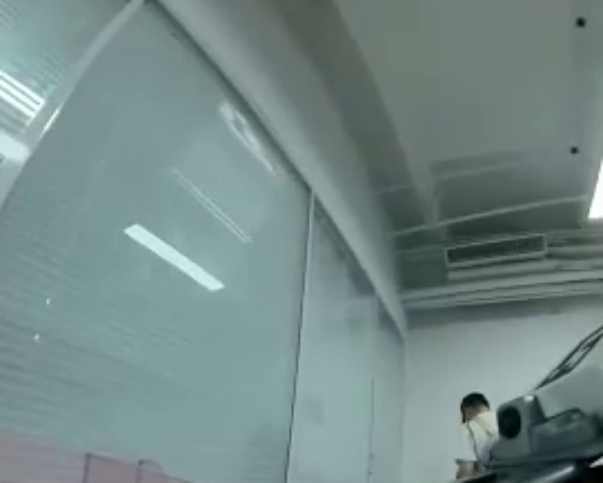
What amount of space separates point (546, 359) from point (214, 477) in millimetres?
3307

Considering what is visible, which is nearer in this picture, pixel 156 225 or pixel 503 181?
pixel 156 225

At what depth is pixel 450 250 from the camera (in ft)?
10.287

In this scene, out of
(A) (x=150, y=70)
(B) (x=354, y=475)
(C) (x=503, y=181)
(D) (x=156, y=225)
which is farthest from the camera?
(C) (x=503, y=181)

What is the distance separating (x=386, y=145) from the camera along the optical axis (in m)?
2.813

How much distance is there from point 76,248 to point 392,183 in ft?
9.379

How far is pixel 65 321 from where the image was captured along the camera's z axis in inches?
20.86

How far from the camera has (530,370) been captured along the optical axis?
2.767 m

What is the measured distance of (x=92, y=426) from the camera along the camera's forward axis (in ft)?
1.634

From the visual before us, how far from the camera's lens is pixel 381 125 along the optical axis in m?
2.670

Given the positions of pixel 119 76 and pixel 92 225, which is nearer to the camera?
pixel 92 225

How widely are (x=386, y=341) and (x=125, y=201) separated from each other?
2.342 meters

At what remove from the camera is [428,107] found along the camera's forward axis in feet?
8.075

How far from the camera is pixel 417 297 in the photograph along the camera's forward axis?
337.1 cm

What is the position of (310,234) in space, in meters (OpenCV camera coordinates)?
(0.043, -0.033, 1.643)

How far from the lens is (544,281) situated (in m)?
2.810

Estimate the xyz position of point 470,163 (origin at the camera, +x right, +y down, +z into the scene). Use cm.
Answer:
(137.4, -68.4, 279.3)

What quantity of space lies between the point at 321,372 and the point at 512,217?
269.7 cm

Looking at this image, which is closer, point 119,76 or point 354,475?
point 119,76

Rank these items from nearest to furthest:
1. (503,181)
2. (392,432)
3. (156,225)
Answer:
(156,225)
(392,432)
(503,181)

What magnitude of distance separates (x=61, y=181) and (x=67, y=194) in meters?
0.032

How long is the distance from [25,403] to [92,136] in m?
0.599

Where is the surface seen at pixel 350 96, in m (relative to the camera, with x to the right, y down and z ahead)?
(0.359, -1.045, 2.510)
